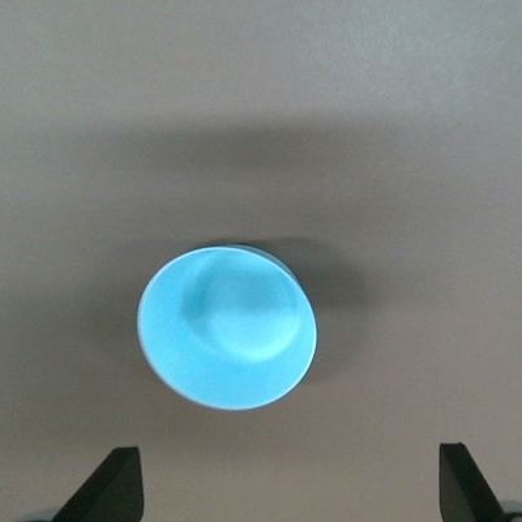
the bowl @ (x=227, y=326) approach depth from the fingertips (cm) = 22.1
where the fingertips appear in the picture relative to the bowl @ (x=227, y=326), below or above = below
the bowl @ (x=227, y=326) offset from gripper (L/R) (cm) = left 6.0
